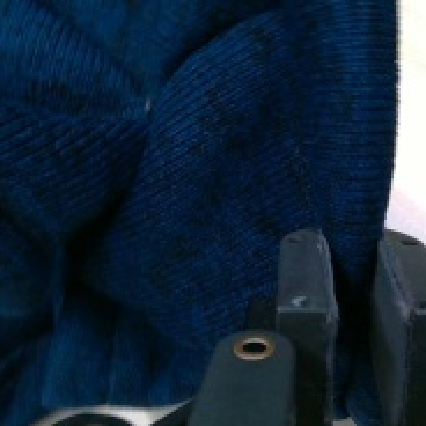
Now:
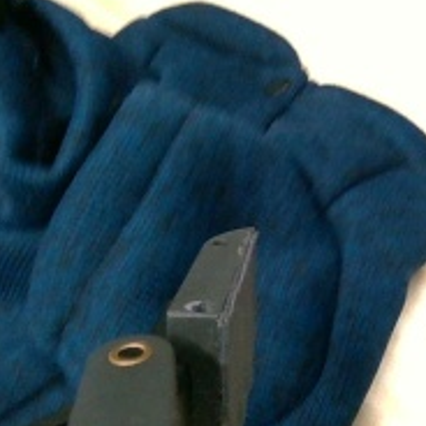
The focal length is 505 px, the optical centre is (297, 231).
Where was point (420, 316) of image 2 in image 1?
out of view
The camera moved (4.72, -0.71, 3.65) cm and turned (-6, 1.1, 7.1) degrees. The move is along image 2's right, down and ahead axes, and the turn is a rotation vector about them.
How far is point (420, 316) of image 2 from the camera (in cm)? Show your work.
Same point in image 1: out of view, so can't triangulate
Depth by eye ≈ 16.7 cm
